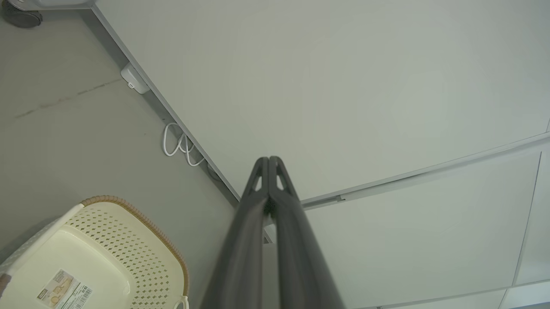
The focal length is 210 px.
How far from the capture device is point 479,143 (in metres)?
0.728

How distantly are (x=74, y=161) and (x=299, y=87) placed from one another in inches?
24.02

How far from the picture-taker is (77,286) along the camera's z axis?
0.382m

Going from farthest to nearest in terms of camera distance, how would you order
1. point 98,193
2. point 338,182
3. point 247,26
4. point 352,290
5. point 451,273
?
point 352,290 > point 451,273 > point 338,182 > point 247,26 > point 98,193

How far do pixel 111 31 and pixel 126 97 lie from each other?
0.191 metres

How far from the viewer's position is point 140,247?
1.466ft

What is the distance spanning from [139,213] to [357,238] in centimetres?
98.4

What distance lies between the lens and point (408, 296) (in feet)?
4.230

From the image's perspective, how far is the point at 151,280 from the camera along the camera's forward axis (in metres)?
0.468

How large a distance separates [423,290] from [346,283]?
1.529 feet

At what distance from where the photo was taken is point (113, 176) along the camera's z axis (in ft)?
1.766

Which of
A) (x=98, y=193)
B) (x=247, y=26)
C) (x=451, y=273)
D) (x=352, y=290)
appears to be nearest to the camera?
(x=98, y=193)

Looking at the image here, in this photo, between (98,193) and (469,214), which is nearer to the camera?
(98,193)

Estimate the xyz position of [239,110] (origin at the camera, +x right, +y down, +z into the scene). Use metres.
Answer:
(-0.122, -0.127, 0.711)

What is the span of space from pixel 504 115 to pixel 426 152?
0.258m

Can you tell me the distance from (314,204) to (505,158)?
2.428ft

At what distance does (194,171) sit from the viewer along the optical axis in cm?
84.1

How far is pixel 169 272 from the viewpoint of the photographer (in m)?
0.463

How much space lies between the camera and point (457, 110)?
0.666m

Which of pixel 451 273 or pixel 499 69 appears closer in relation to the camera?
pixel 499 69

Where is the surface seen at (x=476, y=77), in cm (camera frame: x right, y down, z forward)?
(60.1, -21.3, 60.6)

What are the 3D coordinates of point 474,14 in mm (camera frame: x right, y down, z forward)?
(519, -350, 519)

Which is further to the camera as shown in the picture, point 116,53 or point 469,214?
point 469,214
